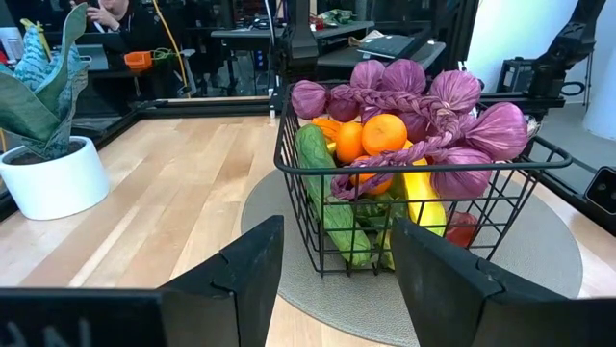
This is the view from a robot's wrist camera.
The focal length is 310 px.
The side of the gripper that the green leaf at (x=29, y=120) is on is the left.
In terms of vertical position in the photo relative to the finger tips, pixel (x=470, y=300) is further down.
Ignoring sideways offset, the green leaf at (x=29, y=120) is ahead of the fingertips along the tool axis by 0.240 m.
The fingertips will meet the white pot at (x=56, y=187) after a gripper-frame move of 0.315 m to the left, 0.082 m down and 0.243 m forward.
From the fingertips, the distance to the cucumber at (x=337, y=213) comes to 0.159 m.
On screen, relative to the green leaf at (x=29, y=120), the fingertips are lower.
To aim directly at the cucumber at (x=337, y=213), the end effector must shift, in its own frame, down.
